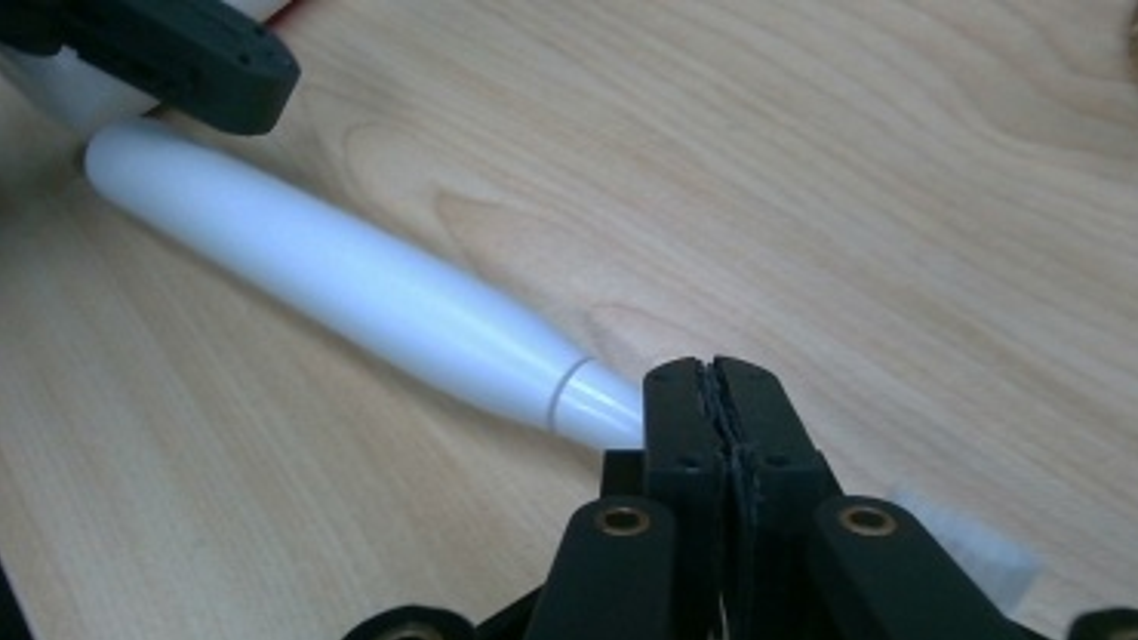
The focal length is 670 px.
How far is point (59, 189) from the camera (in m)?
0.202
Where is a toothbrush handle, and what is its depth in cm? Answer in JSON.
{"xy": [367, 293], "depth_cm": 14.0}
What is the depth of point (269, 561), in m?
0.137
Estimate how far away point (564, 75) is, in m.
0.186
